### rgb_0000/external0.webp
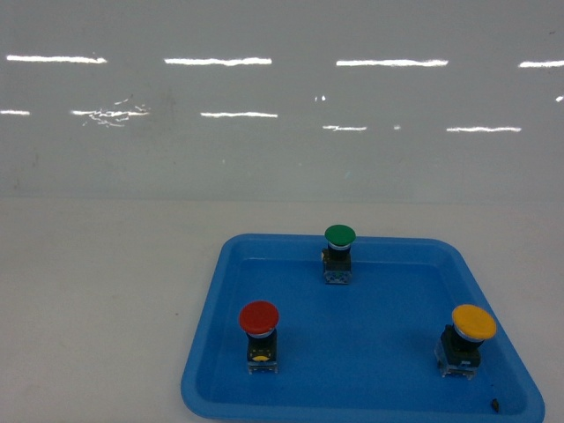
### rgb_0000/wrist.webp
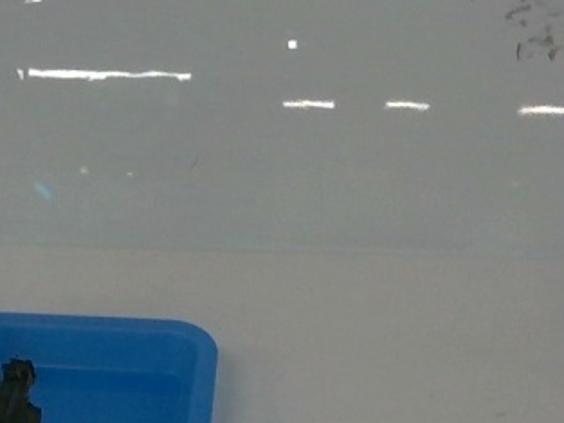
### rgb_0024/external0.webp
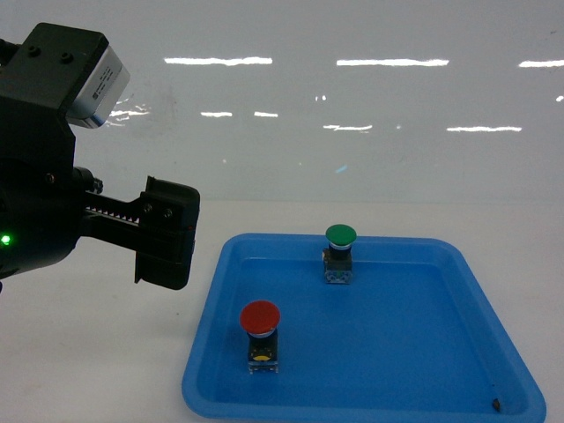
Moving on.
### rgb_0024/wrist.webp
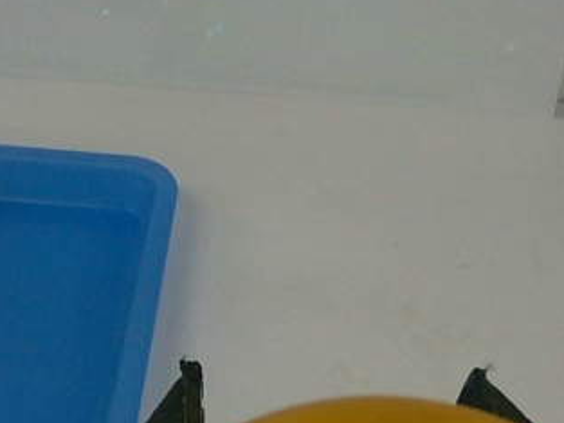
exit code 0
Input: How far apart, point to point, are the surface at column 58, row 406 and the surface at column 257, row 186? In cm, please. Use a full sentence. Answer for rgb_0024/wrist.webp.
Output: From the surface at column 58, row 406 to the surface at column 257, row 186 it is 22.5 centimetres.
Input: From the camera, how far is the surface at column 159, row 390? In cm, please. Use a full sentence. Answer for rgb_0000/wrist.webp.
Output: The scene depth at the surface at column 159, row 390 is 48.1 centimetres.
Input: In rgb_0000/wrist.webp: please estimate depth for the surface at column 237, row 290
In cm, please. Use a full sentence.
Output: The distance from the camera to the surface at column 237, row 290 is 59.9 centimetres.
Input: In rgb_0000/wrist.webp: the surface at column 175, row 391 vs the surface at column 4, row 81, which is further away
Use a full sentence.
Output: Between the surface at column 175, row 391 and the surface at column 4, row 81, the greater distance from the camera belongs to the surface at column 4, row 81.
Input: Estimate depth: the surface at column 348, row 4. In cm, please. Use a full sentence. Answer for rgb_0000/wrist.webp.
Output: The surface at column 348, row 4 sits 63.8 centimetres from the camera.
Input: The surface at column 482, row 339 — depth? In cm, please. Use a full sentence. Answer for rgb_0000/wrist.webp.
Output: The distance between the lens and the surface at column 482, row 339 is 56.1 centimetres.
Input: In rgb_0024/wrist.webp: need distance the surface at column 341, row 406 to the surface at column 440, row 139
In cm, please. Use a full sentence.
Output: The distance from the surface at column 341, row 406 to the surface at column 440, row 139 is 55.1 centimetres.
